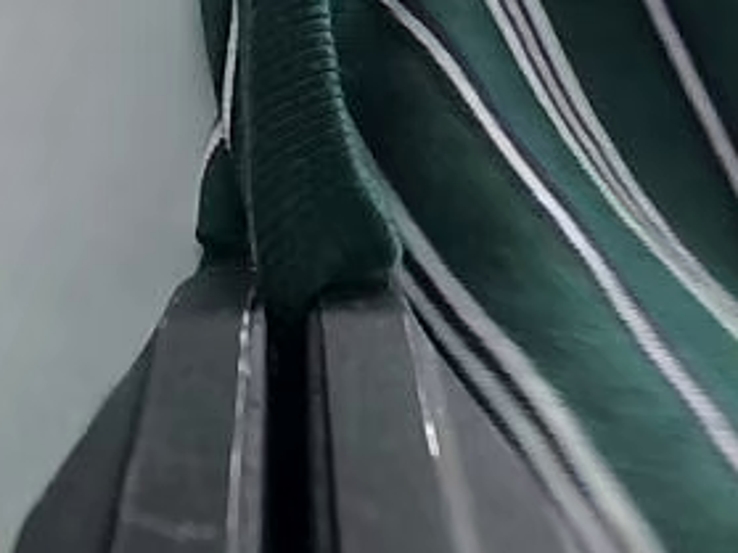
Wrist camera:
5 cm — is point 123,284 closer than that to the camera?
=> no
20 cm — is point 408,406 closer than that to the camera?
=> yes
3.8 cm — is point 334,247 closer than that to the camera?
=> no
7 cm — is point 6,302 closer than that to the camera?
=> no
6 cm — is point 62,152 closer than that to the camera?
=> no
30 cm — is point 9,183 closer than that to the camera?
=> yes
